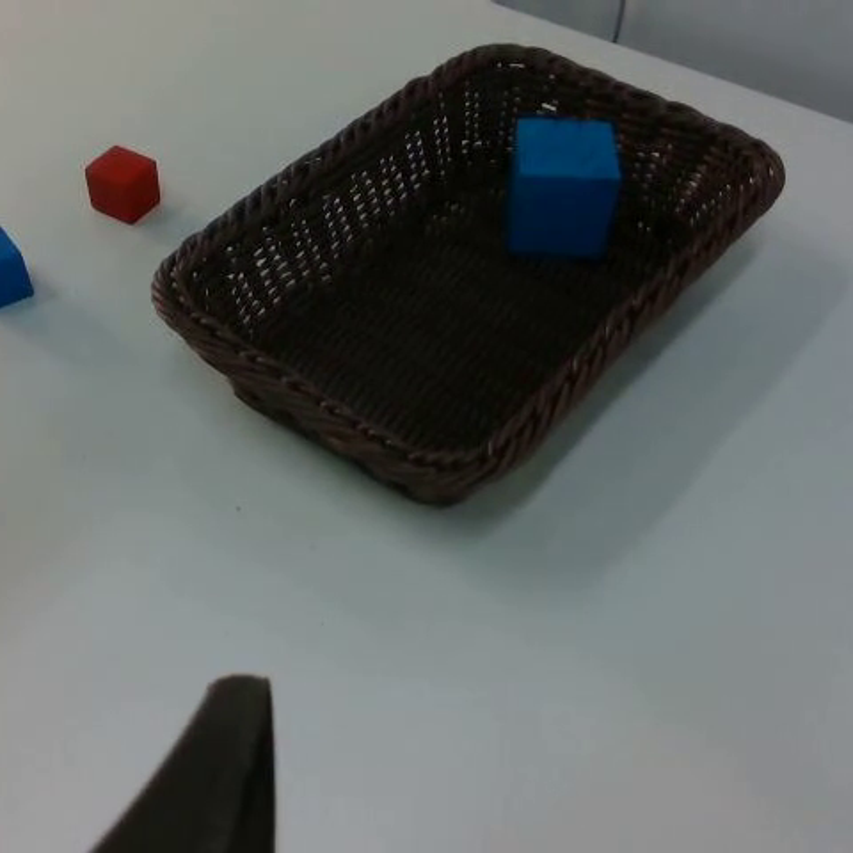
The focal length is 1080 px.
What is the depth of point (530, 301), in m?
0.57
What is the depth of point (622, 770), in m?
0.41
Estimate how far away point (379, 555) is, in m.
0.47
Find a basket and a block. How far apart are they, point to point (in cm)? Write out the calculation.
Basket: at (358, 297), depth ≈ 57.0 cm
Block: at (566, 160), depth ≈ 54.6 cm
Gap in the image plane ≈ 12.2 cm
Depth gap = 57.0 - 54.6 = 2.4 cm
Distance = sqrt(gap in the image plane^2 + depth gap^2) = sqrt(12.2^2 + 2.4^2) = 12.4 cm
